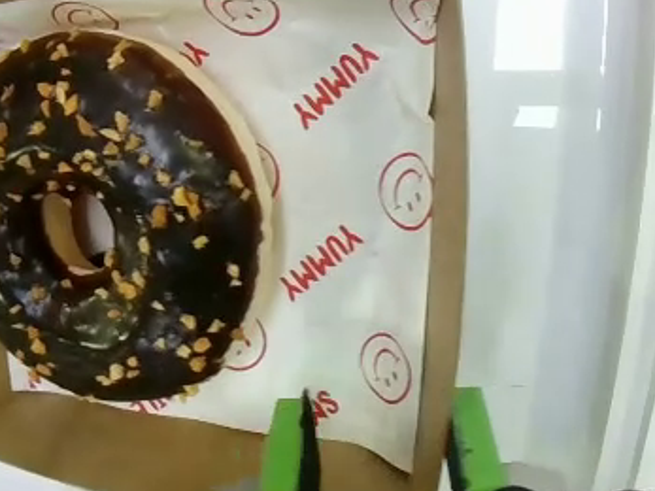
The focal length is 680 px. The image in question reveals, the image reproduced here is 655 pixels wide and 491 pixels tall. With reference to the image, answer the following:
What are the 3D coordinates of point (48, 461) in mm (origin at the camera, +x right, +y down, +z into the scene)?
(-80, 62, 178)

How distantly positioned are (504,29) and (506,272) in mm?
58

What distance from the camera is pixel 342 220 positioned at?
167 mm

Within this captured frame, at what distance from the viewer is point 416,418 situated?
0.17 meters

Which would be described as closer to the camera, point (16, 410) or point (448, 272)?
point (448, 272)

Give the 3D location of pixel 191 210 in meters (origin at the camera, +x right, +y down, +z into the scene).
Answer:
(-0.028, -0.007, 0.137)

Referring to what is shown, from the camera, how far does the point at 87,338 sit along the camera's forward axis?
156 mm

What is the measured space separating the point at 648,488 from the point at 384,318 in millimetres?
79

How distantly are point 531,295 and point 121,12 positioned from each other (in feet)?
0.40

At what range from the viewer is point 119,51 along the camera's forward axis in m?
0.14

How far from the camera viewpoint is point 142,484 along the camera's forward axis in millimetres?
173

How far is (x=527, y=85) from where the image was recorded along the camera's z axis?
15.0 centimetres

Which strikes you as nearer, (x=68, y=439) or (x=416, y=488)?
(x=416, y=488)

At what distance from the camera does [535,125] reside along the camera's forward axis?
0.15 metres

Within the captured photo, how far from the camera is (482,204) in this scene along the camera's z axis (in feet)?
0.52

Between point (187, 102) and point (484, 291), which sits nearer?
point (187, 102)

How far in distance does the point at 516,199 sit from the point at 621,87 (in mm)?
36

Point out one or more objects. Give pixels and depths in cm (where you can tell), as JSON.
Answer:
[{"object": "chocolate nut donut", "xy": [99, 212]}, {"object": "cardboard tray", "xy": [446, 140], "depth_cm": 14.9}]
